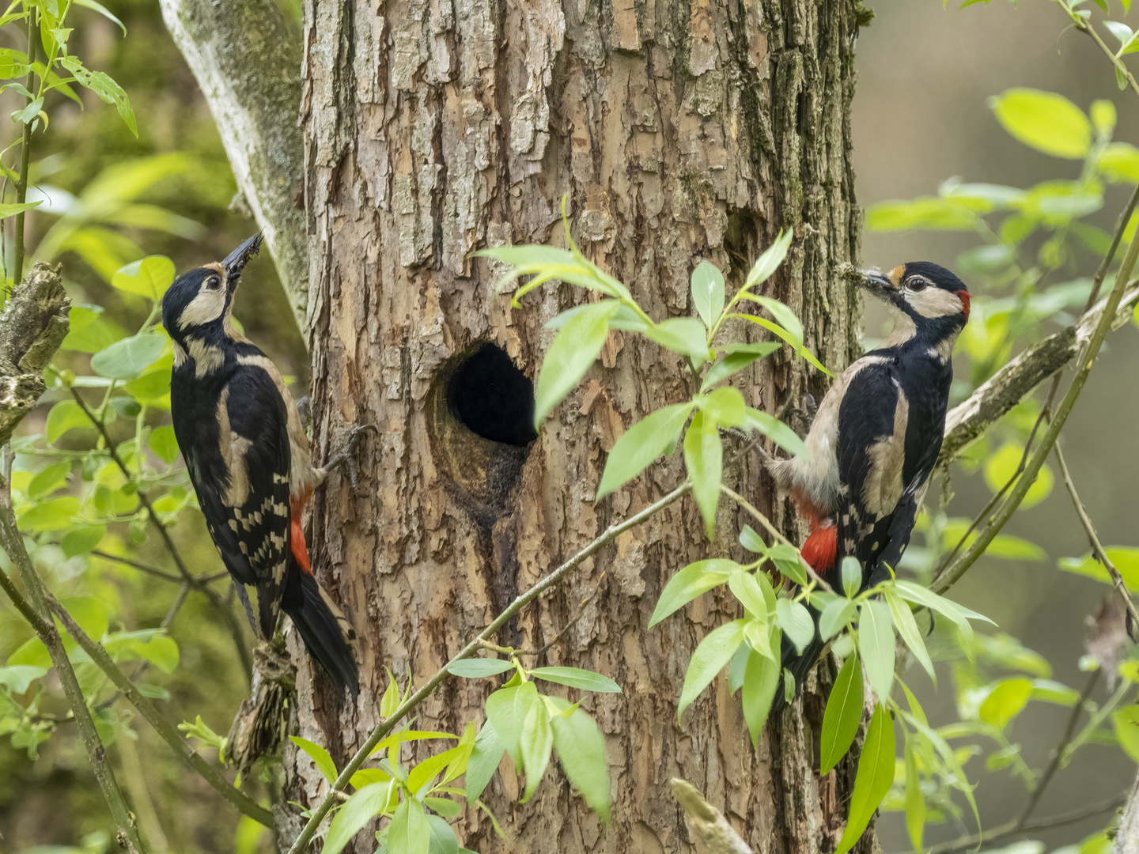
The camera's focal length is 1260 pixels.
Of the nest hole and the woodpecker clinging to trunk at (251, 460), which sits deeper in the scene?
The nest hole is further.
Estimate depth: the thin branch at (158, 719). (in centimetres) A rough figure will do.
Estimated at 50 centimetres.
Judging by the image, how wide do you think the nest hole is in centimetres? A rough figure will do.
Around 4 centimetres, I'd say.
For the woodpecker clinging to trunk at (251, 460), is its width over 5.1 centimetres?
yes
